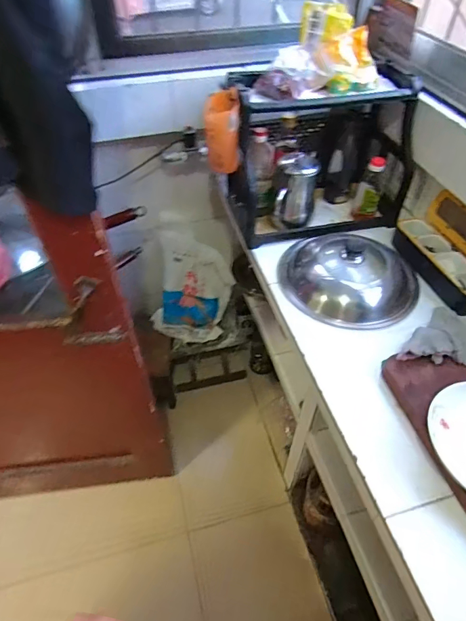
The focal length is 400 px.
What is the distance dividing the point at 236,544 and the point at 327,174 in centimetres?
118.3

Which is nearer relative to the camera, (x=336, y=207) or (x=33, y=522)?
(x=336, y=207)

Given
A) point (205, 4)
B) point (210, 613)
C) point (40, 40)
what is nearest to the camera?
point (40, 40)

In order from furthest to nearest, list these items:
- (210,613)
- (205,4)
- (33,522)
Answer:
(33,522) > (210,613) > (205,4)

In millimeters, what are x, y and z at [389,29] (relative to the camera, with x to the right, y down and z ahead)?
(396, -711, 1007)

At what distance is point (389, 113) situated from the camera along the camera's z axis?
101.9 centimetres

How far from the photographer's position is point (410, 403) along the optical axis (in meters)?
0.687

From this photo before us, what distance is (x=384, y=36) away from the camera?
3.411 feet

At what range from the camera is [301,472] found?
1235mm

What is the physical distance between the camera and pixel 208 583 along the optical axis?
1.231 metres

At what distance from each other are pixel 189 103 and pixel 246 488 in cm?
124.7

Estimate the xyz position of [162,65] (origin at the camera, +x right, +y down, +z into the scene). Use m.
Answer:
(-0.177, -0.615, 0.998)

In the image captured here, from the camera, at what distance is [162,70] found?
997 millimetres

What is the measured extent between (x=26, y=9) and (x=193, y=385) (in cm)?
145.3

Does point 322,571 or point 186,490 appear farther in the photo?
point 186,490

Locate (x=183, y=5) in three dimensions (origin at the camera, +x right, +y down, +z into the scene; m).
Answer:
(-0.129, -0.792, 1.032)

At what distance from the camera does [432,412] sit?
63.0 centimetres

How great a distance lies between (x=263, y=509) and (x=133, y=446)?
509mm

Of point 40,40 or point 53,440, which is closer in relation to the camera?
point 40,40

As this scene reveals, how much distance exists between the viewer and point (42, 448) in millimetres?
1357

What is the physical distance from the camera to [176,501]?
4.686 feet

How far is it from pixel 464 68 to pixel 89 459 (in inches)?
63.38

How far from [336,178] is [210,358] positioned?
0.924m
